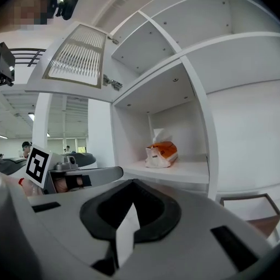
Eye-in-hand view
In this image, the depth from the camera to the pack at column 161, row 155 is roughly 218 millimetres.
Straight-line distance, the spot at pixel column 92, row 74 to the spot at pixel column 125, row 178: 431 millimetres.
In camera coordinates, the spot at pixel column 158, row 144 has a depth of 232 millimetres.
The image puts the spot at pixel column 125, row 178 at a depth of 300 millimetres.
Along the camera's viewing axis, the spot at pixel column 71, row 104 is 1888 millimetres out.
